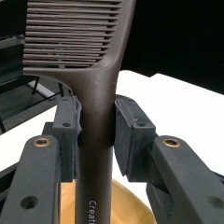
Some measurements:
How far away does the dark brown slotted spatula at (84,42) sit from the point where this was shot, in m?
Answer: Close to 0.099 m.
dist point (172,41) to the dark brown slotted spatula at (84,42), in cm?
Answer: Somewhere around 107.4 cm.
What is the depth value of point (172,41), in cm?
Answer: Looks like 107.6 cm.
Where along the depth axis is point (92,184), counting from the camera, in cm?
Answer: The depth is 10.5 cm.
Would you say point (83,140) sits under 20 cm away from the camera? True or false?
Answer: true
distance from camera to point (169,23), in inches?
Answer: Approximately 41.3 in.
